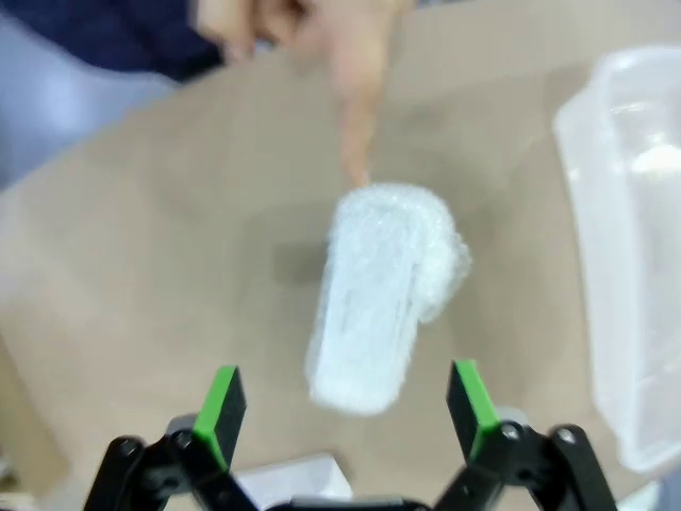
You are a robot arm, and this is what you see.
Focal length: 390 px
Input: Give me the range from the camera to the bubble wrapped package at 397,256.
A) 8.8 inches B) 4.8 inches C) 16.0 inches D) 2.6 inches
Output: A
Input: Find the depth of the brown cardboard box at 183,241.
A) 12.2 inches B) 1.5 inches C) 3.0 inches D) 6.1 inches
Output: A
